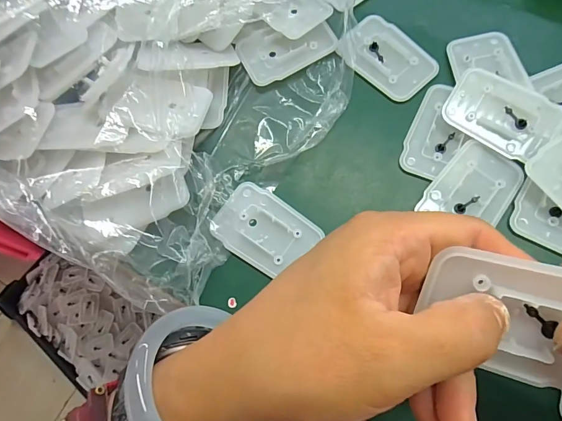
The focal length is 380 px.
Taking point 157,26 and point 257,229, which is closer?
point 257,229

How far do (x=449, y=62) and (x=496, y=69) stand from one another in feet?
0.097

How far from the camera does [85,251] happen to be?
23.1 cm

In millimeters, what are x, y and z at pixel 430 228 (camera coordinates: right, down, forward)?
(51, 6, 130)

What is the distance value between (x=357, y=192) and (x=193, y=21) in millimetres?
171

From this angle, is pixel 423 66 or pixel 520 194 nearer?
pixel 520 194

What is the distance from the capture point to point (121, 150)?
0.777 ft

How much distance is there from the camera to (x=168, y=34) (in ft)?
0.899

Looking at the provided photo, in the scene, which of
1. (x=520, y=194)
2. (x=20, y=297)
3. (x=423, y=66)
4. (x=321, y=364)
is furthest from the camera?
(x=20, y=297)

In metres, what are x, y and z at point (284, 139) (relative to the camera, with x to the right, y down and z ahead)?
(0.002, -0.049, 0.263)

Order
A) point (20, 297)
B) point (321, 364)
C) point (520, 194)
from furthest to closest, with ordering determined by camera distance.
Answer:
point (20, 297) → point (520, 194) → point (321, 364)

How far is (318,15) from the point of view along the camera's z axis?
0.923 feet

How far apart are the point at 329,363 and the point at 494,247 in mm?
74

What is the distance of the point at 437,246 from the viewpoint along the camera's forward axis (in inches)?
5.16

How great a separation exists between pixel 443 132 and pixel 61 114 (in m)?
0.253

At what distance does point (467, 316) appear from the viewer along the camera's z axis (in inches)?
4.49

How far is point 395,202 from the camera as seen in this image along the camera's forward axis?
24.4cm

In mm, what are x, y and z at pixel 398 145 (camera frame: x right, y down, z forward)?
(78, -43, 252)

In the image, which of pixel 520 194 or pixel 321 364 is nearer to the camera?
pixel 321 364

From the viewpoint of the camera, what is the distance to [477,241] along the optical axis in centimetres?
13.5

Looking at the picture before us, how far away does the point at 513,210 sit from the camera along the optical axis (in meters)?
0.231

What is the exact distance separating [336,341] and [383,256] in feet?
0.105
